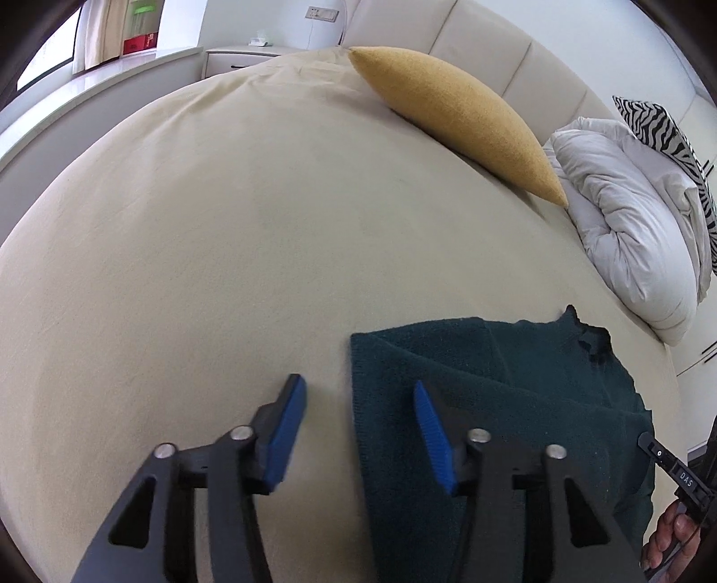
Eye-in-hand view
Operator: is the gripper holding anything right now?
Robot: No, the jaws are open and empty
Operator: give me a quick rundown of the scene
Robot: A wrist or hand-held camera looks over a bed with a beige sheet, with open black and blue gripper jaws in the foreground. A folded dark teal garment lies near the jaws, and a yellow pillow, a bundled white duvet and a zebra-striped item are farther back. A hand holding a dark device shows at the right edge, and there's a window ledge at the upper left.
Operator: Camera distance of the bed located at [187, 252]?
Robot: ~11.9 centimetres
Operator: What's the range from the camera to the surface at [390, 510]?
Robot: ~9.0 centimetres
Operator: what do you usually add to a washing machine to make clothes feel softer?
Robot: Fabric softener
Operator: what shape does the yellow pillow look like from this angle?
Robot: Long oval with pointed ends
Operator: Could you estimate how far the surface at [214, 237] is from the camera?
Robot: ~12.9 centimetres
